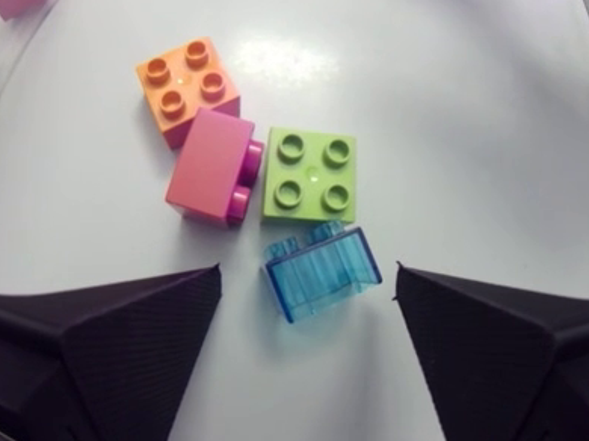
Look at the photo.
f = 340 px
With the camera turned upside down around its lens axis, which side of the orange duplo brick seen at (186, 82) would the green brick seen at (310, 175) be on, left or right?
(1) right
(2) left
Answer:
2
Does moving the green brick seen at (310, 175) rightward, as the camera sees it, eat into the gap between it and the orange duplo brick seen at (186, 82)?
(1) yes
(2) no
Answer:
2
